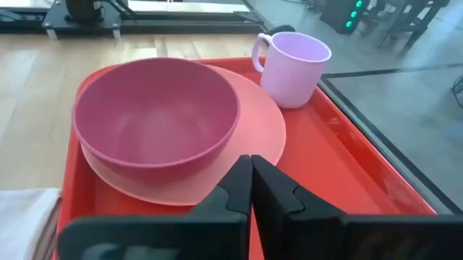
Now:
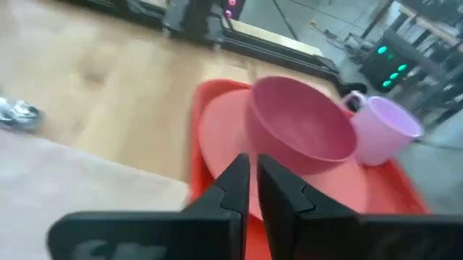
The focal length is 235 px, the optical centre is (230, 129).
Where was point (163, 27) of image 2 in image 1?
[46, 29]
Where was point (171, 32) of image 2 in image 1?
[56, 31]
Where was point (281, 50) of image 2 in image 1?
[194, 17]
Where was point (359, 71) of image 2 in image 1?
[320, 19]
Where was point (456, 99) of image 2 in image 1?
[419, 16]
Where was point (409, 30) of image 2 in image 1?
out of view
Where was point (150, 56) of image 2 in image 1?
[33, 63]
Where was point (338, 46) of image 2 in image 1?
[295, 1]
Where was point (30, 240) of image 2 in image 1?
out of view
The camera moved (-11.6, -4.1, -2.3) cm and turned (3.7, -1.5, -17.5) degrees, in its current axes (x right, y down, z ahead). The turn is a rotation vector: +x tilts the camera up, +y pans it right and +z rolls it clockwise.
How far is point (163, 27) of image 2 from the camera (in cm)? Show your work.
Match in image 1: (46, 29)
Lens distortion: small
Without the rotation = (46, 29) rotated by (-3.7, 1.5, 17.5) degrees = (95, 1)
Shift in x = 95 - 163 = -68 px
Pixels from centre = 95 - 230 = -135 px
Depth = (focal length * move right - pixels from centre * move ahead) / shift = (235 * (-11.6) - (-135) * (-2.3)) / (-68) = (-2726 - 310.5) / (-68) = -3036.5 / (-68) = 44.7 cm
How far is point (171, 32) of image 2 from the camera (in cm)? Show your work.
Match in image 1: (56, 31)
Lens distortion: small
Without the rotation = (56, 31) rotated by (-3.7, 1.5, 17.5) degrees = (104, 5)
Shift in x = 104 - 171 = -67 px
Pixels from centre = 104 - 230 = -126 px
Depth = (focal length * move right - pixels from centre * move ahead) / shift = (235 * (-11.6) - (-126) * (-2.3)) / (-67) = (-2726 - 289.8) / (-67) = -3015.8 / (-67) = 45.0 cm
